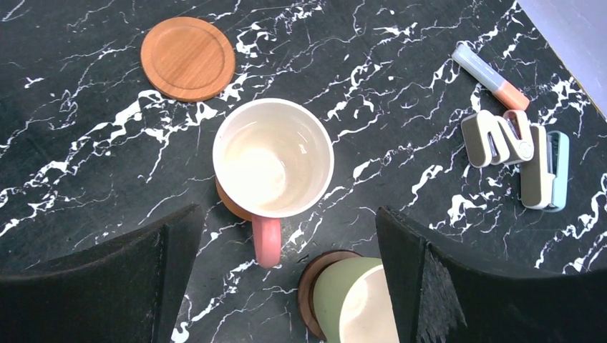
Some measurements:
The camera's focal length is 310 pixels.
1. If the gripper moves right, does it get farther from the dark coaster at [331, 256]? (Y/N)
N
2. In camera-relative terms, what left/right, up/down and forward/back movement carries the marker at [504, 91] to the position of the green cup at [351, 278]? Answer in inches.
8.7 inches to the left / 7.1 inches down / 6.6 inches back
